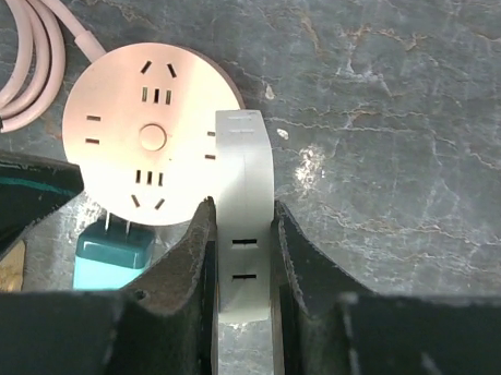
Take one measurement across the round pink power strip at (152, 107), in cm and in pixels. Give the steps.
Actual size ≈ 9.8 cm
Edges: (116, 214), (174, 46)
Size in the image = √((174 − 116)² + (214 − 46)²) = 178 px
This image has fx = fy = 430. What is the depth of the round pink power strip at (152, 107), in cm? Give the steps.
Depth = focal length × actual size / size in the image = 430 × 9.8 / 178 = 23.7 cm
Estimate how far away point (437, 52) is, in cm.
24.6
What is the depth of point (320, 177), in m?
0.263
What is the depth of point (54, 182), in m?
0.163
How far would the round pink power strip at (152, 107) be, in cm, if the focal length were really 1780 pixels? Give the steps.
Depth = focal length × actual size / size in the image = 1780 × 9.8 / 178 = 98.0 cm
